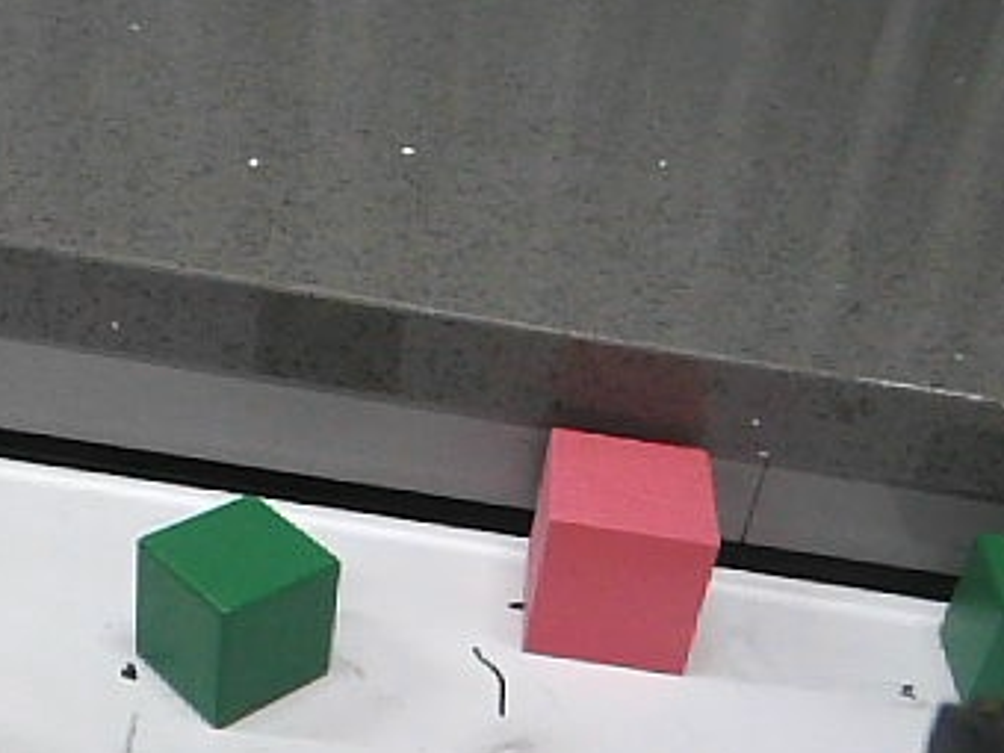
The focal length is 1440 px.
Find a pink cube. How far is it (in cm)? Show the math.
Pixel: (624, 541)
Edges: (607, 663), (640, 441)
Apparent size = √((640 - 607)² + (663 - 441)²) = 224 px
Actual size ≈ 8.1 cm
Distance = focal length · actual size / apparent size = 1440 · 8.1 / 224 = 52.1 cm
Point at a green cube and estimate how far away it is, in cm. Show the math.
Pixel: (237, 592)
Edges: (140, 654), (329, 556)
Apparent size = √((329 - 140)² + (654 - 556)²) = 213 px
Actual size ≈ 7.3 cm
Distance = focal length · actual size / apparent size = 1440 · 7.3 / 213 = 49.4 cm
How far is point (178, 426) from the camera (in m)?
0.571
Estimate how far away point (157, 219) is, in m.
0.559
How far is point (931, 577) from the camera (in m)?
0.579
